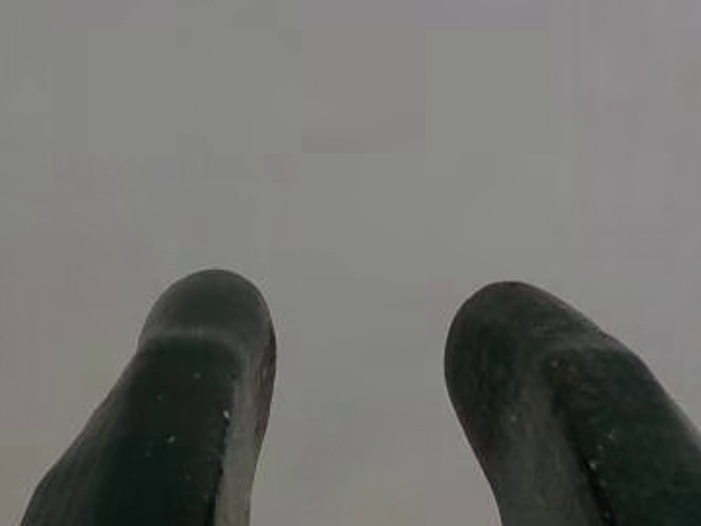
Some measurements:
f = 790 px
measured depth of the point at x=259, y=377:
3.3 inches
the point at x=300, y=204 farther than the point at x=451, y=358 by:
6.2 inches
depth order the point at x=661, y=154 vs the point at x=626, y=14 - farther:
the point at x=661, y=154
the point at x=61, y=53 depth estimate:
8.5 inches
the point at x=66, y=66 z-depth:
8.7 inches
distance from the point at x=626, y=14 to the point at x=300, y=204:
4.4 inches
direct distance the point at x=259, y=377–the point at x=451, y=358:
1.3 inches
